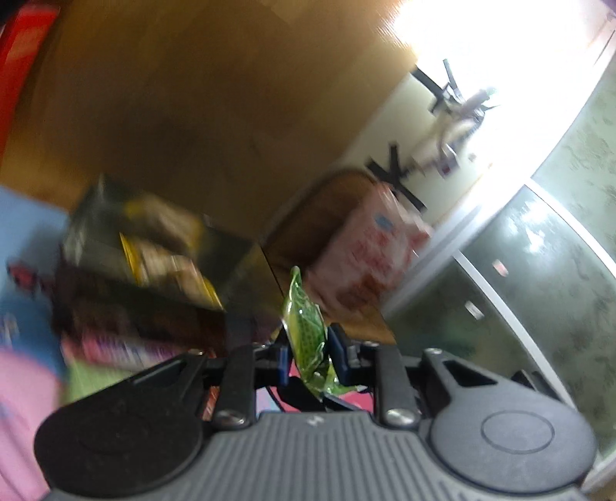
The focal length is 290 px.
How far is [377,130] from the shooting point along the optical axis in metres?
0.41

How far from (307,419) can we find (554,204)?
73.6cm

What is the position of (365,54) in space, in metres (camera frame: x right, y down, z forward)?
(0.063, -0.262, 0.285)

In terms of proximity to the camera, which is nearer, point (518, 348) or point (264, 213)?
point (264, 213)

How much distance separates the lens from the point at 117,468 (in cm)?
3.6

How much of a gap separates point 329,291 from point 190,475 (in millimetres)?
439

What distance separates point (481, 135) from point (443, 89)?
19.7 centimetres

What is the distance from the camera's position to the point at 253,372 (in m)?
0.08

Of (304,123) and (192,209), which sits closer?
(304,123)

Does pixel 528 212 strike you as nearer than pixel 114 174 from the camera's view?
No

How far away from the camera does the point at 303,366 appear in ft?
0.45

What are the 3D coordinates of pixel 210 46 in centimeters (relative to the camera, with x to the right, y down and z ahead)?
(-10.8, -22.4, 21.7)

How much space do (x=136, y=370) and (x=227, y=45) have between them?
312 millimetres

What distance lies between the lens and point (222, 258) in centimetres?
32.3

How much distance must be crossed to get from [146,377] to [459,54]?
55.8cm

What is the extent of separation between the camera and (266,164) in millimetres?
358

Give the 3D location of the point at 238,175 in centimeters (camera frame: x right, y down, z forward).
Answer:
(-10.1, -11.5, 35.5)

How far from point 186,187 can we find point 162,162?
0.165 ft

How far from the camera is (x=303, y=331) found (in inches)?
5.62

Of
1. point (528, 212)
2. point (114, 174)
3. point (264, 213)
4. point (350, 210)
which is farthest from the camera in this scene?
point (528, 212)

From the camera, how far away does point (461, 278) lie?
0.63 meters

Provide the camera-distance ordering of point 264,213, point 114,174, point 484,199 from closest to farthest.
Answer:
point 114,174 → point 264,213 → point 484,199

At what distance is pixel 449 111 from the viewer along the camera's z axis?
408 millimetres
